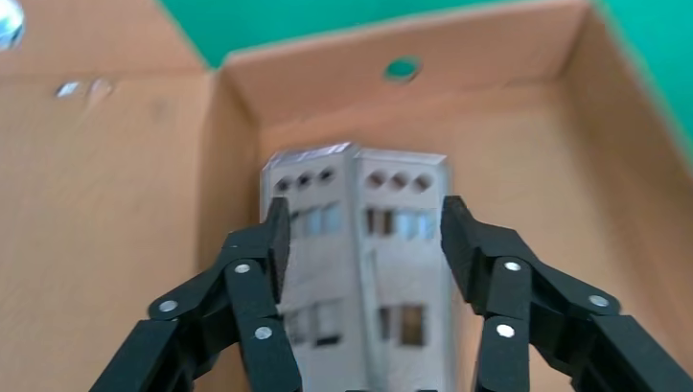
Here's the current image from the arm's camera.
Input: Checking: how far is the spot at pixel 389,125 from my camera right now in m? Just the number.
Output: 0.260
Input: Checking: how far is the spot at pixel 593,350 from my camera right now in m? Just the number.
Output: 0.099
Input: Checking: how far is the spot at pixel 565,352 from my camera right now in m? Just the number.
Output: 0.112
